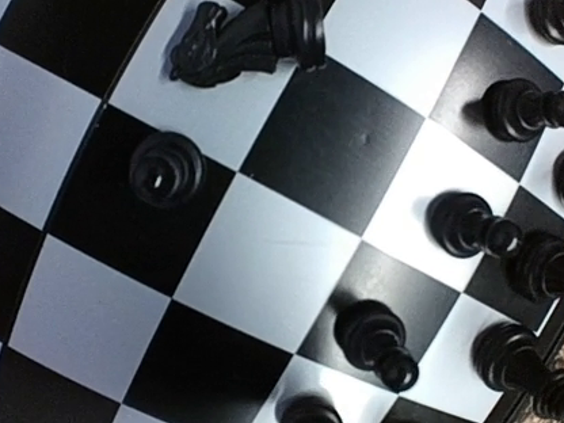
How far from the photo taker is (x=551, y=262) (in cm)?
10.2

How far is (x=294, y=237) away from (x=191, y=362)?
0.124 feet

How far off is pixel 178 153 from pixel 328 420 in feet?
0.23

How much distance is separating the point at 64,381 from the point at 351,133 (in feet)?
0.29

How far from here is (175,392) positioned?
104 mm

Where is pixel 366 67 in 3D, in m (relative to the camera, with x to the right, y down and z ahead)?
(0.018, -0.032, 0.098)

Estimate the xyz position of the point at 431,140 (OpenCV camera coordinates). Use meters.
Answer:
(0.034, -0.016, 0.102)

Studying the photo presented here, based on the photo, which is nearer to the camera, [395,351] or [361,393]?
[395,351]

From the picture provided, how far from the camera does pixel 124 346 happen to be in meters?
0.10

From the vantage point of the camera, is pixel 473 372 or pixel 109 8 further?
pixel 473 372

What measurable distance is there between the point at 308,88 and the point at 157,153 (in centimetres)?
3.4

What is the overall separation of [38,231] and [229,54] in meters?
0.06

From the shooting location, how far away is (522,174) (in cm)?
10.7

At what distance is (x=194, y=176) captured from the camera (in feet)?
0.30

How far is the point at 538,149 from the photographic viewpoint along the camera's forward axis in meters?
0.11

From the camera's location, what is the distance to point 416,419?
0.12m

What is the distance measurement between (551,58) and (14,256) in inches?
5.55

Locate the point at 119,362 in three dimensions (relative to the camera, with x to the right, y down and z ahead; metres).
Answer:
(-0.038, 0.035, 0.101)

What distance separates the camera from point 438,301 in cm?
10.9

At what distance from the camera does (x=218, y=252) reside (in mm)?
100

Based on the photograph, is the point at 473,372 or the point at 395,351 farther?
the point at 473,372
